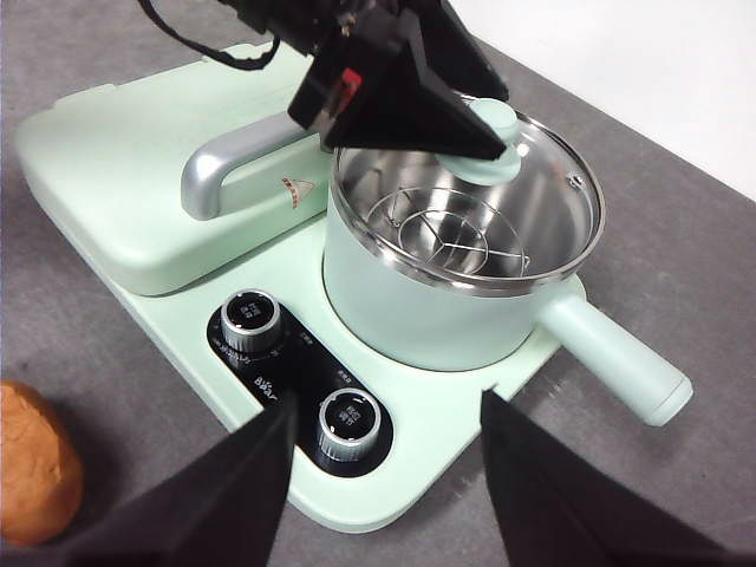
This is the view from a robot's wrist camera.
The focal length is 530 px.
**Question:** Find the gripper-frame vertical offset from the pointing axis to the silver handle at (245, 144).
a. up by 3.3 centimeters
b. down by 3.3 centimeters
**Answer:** a

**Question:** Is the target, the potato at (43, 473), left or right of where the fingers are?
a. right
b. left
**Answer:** b

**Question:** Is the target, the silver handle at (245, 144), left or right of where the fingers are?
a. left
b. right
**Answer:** a

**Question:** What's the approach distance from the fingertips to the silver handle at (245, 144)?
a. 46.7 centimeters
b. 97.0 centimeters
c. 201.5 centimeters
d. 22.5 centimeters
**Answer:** d

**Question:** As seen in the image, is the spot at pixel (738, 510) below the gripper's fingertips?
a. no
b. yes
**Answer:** b

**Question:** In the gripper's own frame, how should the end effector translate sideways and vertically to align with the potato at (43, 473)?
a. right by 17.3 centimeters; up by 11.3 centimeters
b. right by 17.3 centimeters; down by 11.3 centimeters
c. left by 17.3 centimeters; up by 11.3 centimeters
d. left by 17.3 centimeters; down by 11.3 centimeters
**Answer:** d

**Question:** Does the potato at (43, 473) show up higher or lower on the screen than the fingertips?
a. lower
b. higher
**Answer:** a

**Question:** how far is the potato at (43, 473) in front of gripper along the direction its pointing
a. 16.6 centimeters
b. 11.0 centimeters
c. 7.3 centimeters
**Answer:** b

